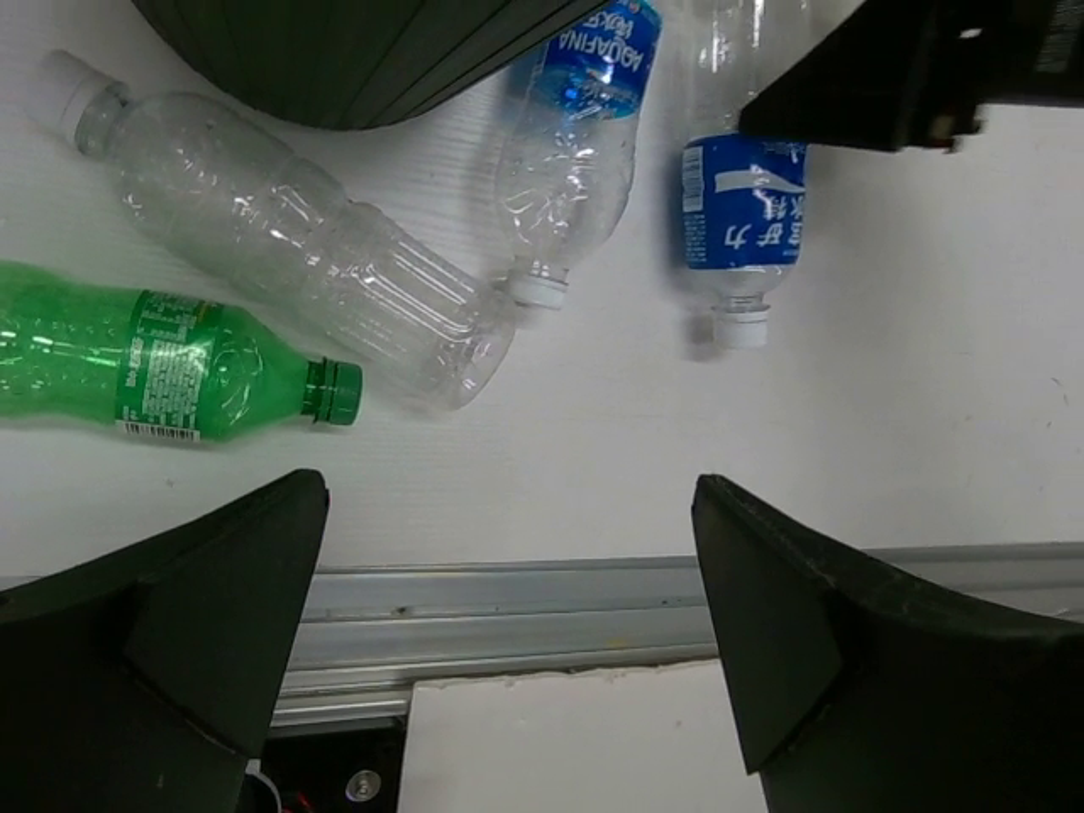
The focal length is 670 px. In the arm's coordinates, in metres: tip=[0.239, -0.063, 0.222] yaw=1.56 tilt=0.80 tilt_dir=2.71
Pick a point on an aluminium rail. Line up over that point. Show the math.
Aluminium rail: pixel (510, 600)
Where the gripper would land: (361, 378)
Offset right in the picture ≈ 0.084 m
Offset up in the picture ≈ -0.140 m
Picture right, in the arm's axes = (cos(yaw), sin(yaw)) = (cos(1.56), sin(1.56)) = (0.011, 1.000)
Picture up, in the arm's axes = (-sin(yaw), cos(yaw)) = (-1.000, 0.011)
Move = offset right × picture right + offset up × picture up = 0.084 × (0.011, 1.000) + (-0.140) × (-1.000, 0.011) = (0.141, 0.082) m
New position = tip + move = (0.239, -0.063) + (0.141, 0.082) = (0.380, 0.019) m
Distance to move = √(0.141² + 0.082²) = 0.163 m
Lined up to begin with (within 0.02 m)? 0.163 ≥ 0.02, so no
